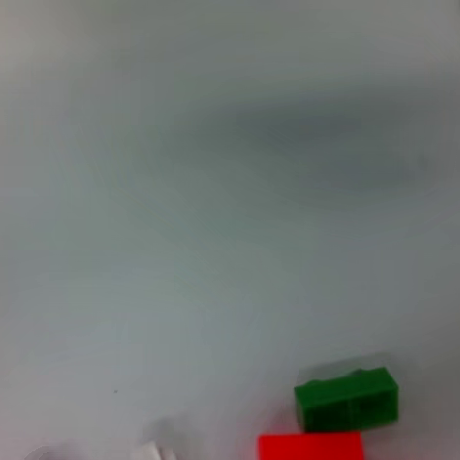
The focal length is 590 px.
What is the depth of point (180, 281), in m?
0.223
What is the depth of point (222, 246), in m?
0.228
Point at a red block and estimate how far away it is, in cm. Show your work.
Position in the image: (311, 452)
Opposite edges: (257, 450), (363, 450)
Apparent size = 363 − 257 = 106 px
Actual size ≈ 3.2 cm
Depth = focal length × actual size / apparent size = 590 × 3.2 / 106 = 17.8 cm
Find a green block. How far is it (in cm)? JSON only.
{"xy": [347, 398], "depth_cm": 18.7}
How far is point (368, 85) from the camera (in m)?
0.256
